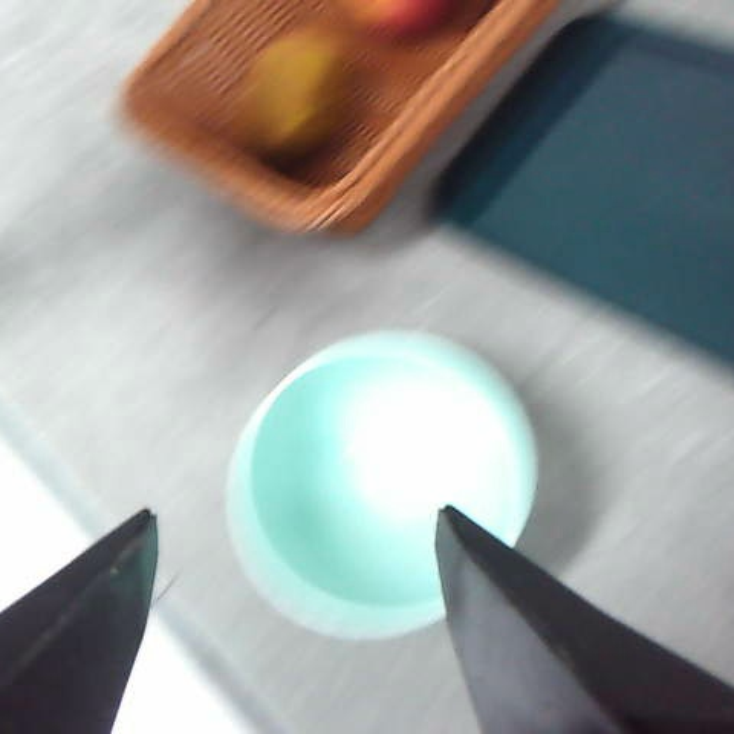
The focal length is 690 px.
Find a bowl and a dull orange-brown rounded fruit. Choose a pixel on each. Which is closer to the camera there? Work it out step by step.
Bowl: pixel (381, 482), depth: about 33.1 cm
Dull orange-brown rounded fruit: pixel (297, 90), depth: about 37.9 cm
Comparison: 33.1 < 37.9
Closer to the camera: bowl
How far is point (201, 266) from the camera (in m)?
0.424
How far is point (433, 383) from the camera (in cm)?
33.5
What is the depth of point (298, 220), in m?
0.337
